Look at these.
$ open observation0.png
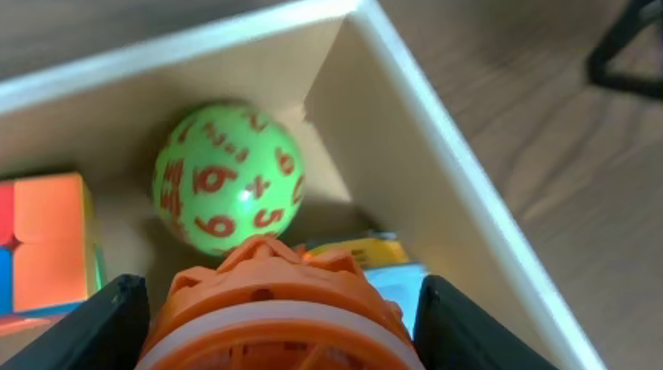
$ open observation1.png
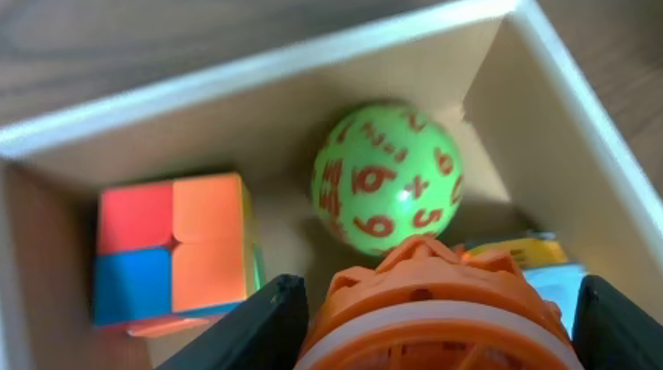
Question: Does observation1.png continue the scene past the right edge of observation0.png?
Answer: no

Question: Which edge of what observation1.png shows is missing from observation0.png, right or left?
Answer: left

